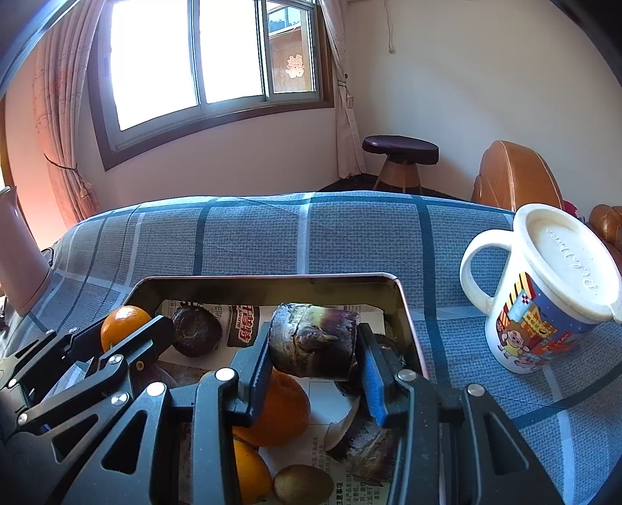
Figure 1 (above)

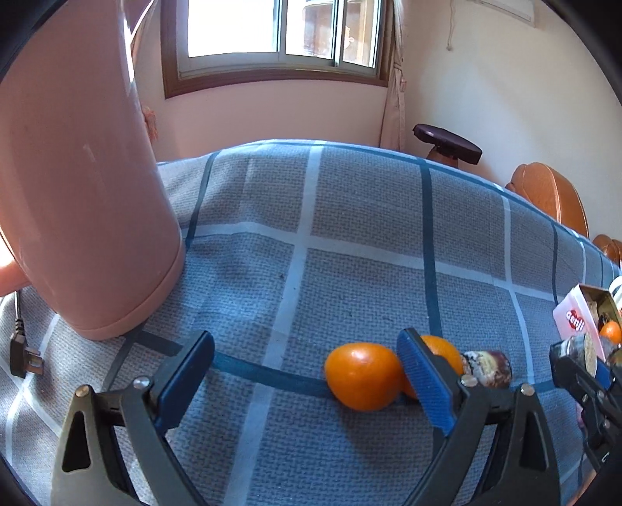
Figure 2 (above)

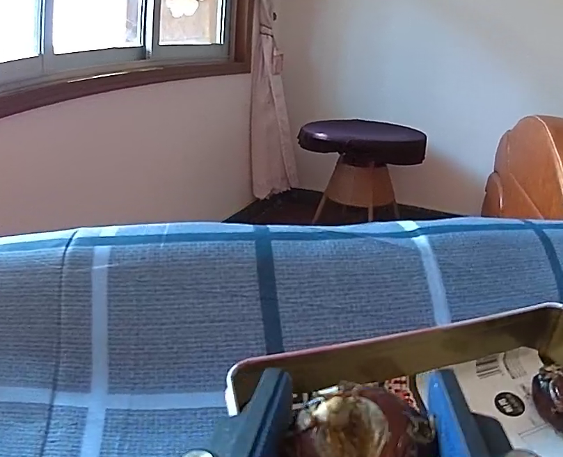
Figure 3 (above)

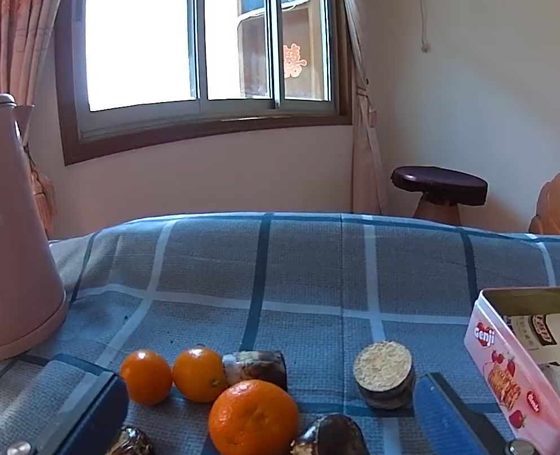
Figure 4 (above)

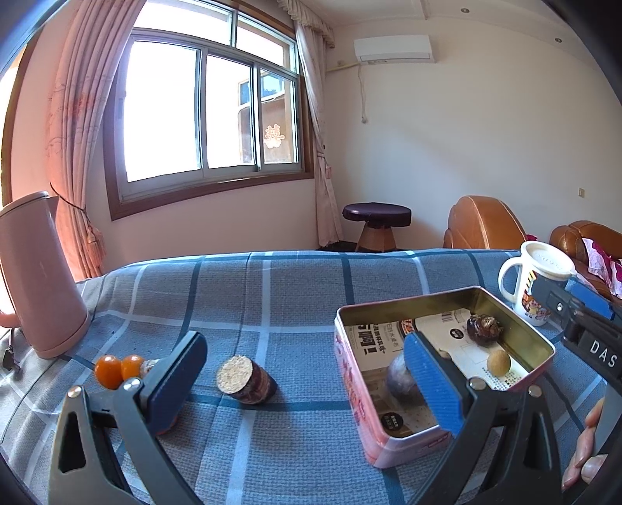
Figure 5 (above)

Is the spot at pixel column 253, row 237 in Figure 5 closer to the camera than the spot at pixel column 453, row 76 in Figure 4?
Yes.
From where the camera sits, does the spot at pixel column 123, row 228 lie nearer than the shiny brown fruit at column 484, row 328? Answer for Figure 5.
No.
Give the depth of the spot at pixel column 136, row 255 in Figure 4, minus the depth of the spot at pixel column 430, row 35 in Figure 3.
-1706 mm.
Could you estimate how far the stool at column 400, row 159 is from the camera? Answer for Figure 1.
1559 mm.
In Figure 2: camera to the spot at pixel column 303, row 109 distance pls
1122 mm.
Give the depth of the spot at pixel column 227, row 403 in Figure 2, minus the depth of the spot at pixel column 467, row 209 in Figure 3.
-2203 mm.
